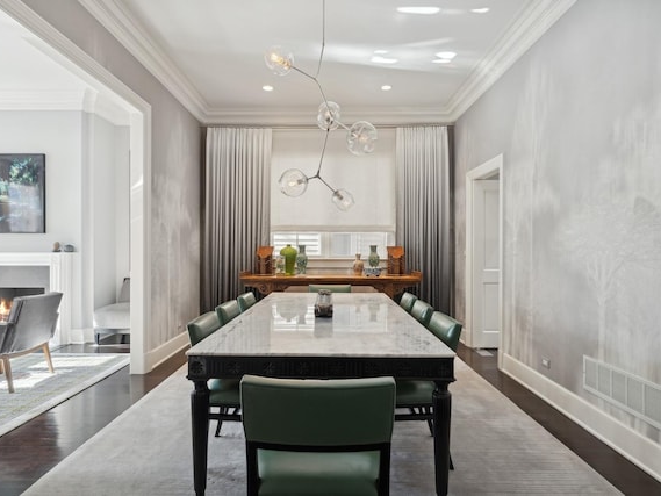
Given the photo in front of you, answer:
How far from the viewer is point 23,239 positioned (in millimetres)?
5223

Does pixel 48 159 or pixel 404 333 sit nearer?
pixel 404 333

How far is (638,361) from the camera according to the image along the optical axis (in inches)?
93.9

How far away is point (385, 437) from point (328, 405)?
21cm

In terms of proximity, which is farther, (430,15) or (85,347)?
(85,347)

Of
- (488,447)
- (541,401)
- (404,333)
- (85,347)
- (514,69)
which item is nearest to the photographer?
(404,333)

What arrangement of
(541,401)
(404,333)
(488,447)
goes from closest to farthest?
(404,333), (488,447), (541,401)

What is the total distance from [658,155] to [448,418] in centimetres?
165

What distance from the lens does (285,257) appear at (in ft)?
18.2

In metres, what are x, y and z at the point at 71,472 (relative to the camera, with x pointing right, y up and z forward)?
(-1.28, -1.11, 2.20)

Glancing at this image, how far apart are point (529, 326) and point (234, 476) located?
2635 mm

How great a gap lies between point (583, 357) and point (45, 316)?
416cm

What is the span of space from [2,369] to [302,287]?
129 inches

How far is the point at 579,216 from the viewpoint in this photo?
2.97 m

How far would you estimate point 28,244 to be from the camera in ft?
17.2

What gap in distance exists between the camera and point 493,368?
4310 mm

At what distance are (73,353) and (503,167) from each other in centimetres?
478

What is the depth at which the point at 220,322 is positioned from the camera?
8.54 feet

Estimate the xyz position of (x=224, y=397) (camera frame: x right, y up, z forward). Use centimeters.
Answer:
(-50, -71, 214)

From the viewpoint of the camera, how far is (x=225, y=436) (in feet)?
8.77

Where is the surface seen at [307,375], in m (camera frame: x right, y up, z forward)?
(-0.09, -0.50, 1.76)

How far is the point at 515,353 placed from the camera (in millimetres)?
4009

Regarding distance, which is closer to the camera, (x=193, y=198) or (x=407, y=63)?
(x=407, y=63)
